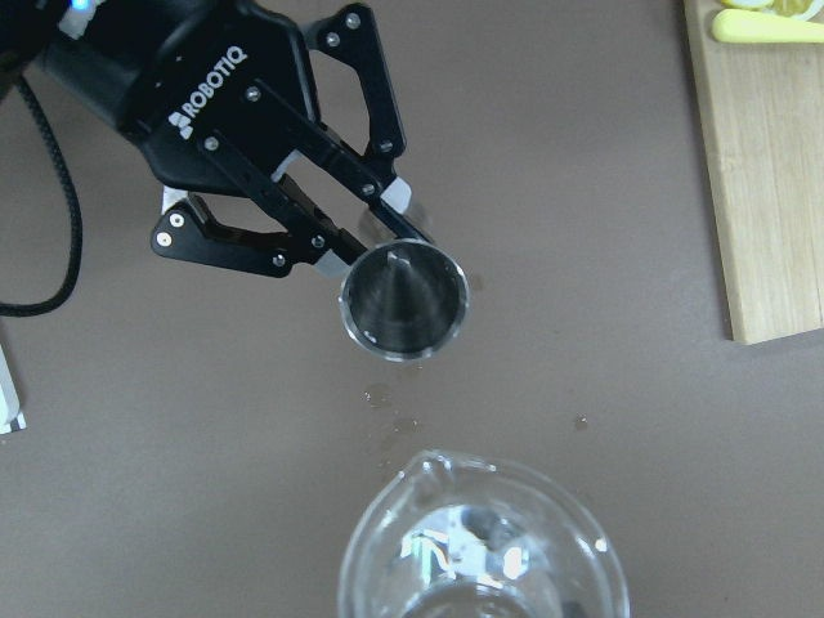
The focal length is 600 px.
How wide is the metal jigger where the fingers would close on it in mm?
Answer: 46
Report the depth value at the metal jigger. I need it in mm.
Answer: 222
